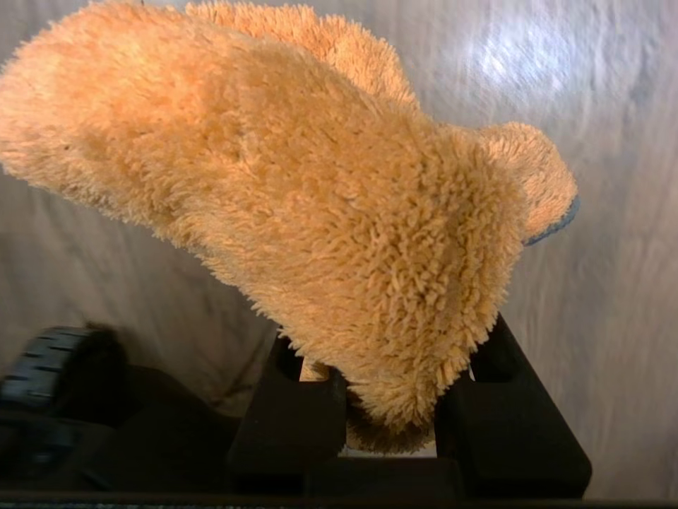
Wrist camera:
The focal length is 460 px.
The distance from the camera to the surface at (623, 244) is 45.6 cm.
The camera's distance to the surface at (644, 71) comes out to 39.3 cm.
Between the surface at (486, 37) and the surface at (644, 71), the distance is 14.4 cm.
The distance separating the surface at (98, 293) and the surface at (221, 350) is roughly 16.0 cm.
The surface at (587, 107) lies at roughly 40.7 cm from the camera.
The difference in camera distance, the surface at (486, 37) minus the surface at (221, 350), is -16.2 cm.
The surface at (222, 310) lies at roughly 53.4 cm from the camera.
